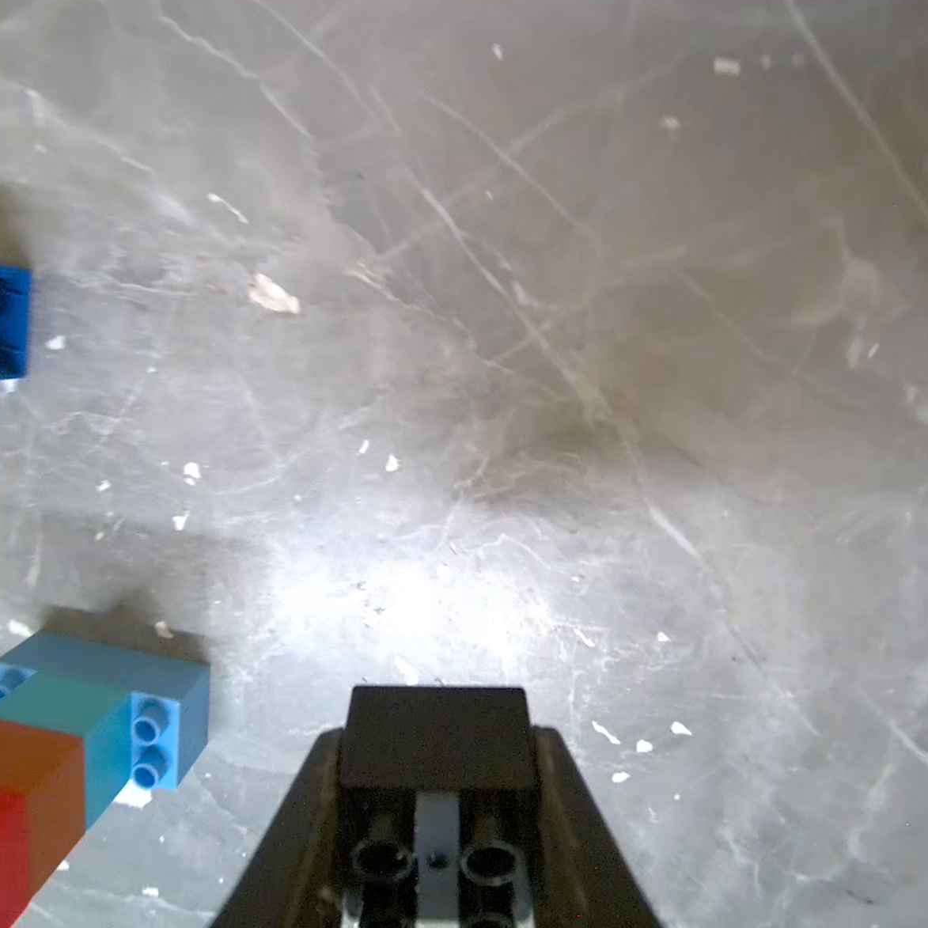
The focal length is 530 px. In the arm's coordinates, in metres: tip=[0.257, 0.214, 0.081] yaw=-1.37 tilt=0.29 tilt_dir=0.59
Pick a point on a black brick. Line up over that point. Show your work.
Black brick: pixel (437, 719)
Where the gripper would land: (431, 761)
Gap right in the picture ≈ 0.002 m
Gap up in the picture ≈ 0.013 m
Picture right, in the arm's axes = (cos(yaw), sin(yaw)) = (cos(-1.37), sin(-1.37)) = (0.199, -0.980)
Picture up, in the arm's axes = (-sin(yaw), cos(yaw)) = (0.980, 0.199)
Move = gap right × picture right + gap up × picture up = 0.002 × (0.199, -0.980) + 0.013 × (0.980, 0.199) = (0.013, 0.001) m
Goal = tip + move = (0.257, 0.214) + (0.013, 0.001) = (0.270, 0.215) m
Distance to move = √(0.013² + 0.001²) = 0.013 m
Already lined up (within 0.02 m)? 0.013 < 0.02, so yes
